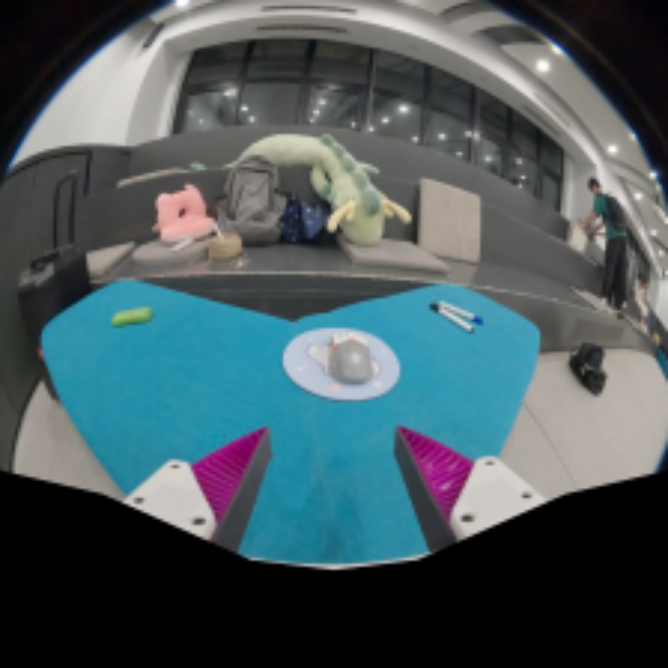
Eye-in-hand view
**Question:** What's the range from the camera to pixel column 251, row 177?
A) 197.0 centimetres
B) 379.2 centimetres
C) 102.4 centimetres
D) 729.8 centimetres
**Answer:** C) 102.4 centimetres

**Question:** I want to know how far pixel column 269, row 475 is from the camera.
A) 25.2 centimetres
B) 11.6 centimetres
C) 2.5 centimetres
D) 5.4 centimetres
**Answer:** A) 25.2 centimetres

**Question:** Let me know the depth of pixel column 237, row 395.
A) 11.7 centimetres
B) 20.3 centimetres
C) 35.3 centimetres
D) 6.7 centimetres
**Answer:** C) 35.3 centimetres

